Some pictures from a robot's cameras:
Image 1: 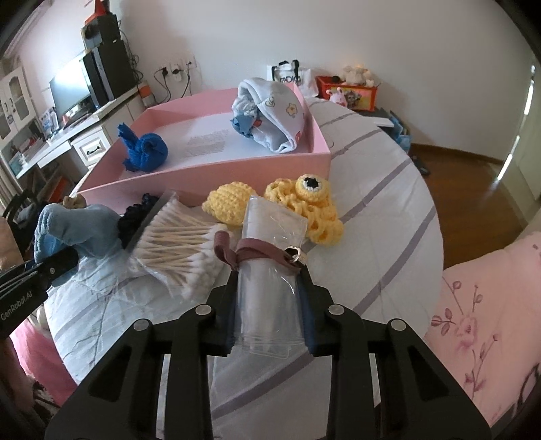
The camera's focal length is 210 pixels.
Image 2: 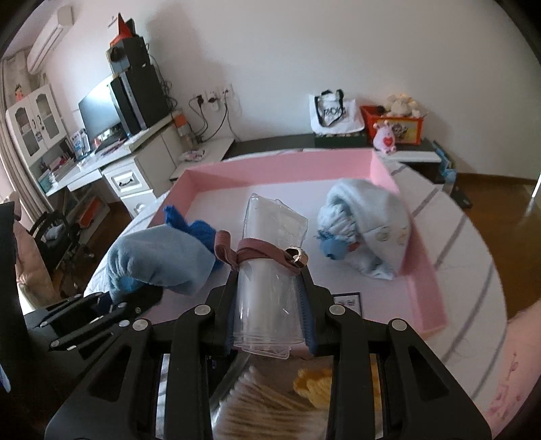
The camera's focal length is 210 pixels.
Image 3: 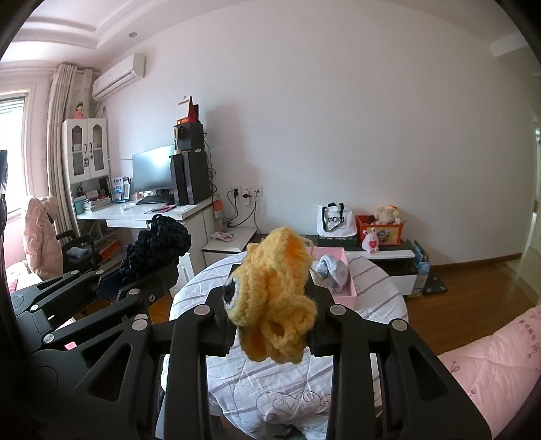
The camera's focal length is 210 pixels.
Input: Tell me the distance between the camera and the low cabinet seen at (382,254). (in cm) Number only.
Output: 121.2
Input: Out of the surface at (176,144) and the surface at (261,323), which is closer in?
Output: surface at (261,323)
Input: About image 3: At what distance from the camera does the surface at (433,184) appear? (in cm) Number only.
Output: 127.7
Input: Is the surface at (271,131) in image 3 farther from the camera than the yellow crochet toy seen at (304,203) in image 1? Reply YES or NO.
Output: YES.
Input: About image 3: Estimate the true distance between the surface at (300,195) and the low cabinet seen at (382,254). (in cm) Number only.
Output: 73.2
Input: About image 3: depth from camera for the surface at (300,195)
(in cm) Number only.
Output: 153.9
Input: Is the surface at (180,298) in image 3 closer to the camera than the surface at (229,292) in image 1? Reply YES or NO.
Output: NO.
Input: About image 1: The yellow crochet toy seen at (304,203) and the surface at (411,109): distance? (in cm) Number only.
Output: 163.9
